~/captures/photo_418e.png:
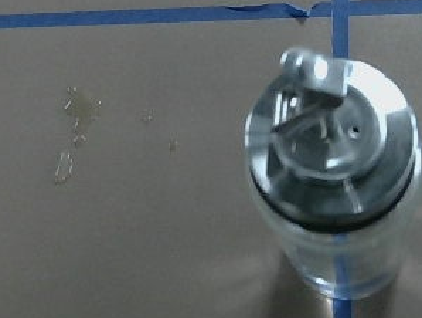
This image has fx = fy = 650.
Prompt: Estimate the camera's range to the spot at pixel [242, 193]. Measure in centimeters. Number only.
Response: 36.4

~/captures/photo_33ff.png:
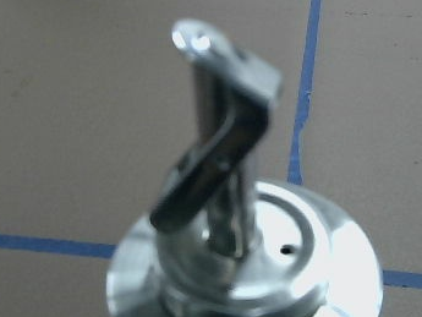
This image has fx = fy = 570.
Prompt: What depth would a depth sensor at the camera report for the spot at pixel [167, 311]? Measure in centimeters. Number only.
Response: 12.6

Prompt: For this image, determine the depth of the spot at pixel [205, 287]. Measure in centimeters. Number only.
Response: 12.3

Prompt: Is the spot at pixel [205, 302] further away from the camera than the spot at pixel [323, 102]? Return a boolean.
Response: False

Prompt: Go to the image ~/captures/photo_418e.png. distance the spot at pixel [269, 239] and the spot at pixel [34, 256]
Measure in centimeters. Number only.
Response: 13.2

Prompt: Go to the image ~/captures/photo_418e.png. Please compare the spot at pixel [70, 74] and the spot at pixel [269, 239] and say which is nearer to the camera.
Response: spot at pixel [269, 239]

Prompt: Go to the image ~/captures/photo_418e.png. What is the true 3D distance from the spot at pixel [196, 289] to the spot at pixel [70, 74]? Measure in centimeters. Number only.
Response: 15.3

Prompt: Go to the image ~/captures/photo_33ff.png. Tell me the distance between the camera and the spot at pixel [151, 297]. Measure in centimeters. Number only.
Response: 12.8

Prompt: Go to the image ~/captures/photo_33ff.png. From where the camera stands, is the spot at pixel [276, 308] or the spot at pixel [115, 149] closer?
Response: spot at pixel [276, 308]

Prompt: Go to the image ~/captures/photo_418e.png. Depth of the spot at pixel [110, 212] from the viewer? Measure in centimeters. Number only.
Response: 37.6

